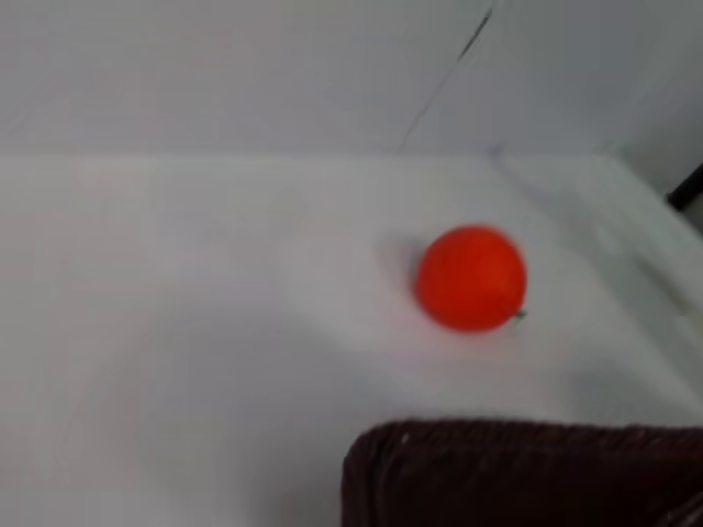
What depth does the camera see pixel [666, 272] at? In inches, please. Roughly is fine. 24 in, roughly.
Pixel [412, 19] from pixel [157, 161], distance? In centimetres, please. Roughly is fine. Somewhere around 20 cm.
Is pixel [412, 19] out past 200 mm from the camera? Yep
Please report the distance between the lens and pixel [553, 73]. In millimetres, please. Somewhere near 557 mm.
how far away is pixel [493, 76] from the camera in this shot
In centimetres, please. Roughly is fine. The depth is 53 cm.
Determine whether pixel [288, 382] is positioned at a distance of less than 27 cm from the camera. Nope
